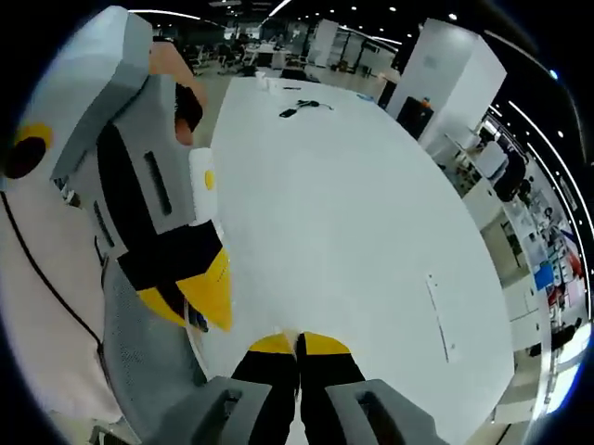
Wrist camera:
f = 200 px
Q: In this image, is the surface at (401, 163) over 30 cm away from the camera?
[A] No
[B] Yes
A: B
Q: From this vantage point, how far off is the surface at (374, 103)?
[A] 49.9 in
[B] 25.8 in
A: A
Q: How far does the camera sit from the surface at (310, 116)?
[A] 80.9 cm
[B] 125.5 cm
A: A
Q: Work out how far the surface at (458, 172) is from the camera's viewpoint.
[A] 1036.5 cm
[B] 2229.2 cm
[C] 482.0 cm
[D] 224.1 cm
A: D
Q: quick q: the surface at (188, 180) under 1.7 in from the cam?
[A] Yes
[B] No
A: B
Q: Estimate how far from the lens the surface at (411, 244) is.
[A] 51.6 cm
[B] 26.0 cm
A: A
